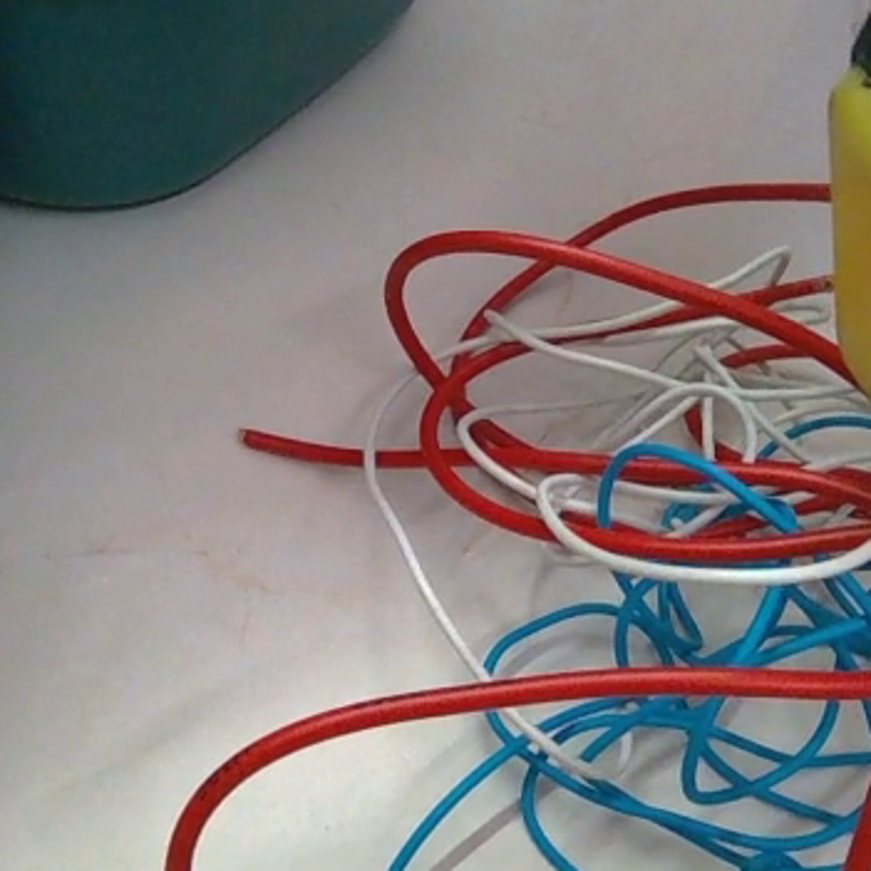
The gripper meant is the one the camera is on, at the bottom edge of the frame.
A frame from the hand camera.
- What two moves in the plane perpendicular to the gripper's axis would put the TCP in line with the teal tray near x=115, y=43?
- Lining up the fingers on the teal tray near x=115, y=43 means moving them 0.059 meters left and 0.069 meters up.
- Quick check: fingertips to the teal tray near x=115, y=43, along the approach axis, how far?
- The along-axis distance from the fingertips to the teal tray near x=115, y=43 works out to 0.104 meters.
